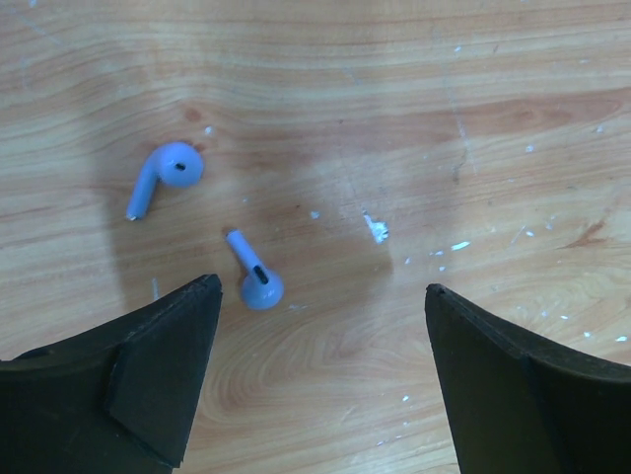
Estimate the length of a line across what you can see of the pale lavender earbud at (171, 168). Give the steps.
True size ≈ 2.7 cm
Endpoints: (132, 194), (197, 152)
Apparent size = √((197 − 132)² + (194 − 152)²) = 77 px
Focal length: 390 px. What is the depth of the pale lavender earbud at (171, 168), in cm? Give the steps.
Distance = focal length × true size / apparent size = 390 × 2.7 / 77 = 13.7 cm
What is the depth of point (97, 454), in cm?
7.4
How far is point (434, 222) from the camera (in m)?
0.17
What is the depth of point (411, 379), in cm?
18.6
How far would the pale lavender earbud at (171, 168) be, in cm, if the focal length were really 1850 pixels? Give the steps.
Distance = focal length × true size / apparent size = 1850 × 2.7 / 77 = 64.9 cm
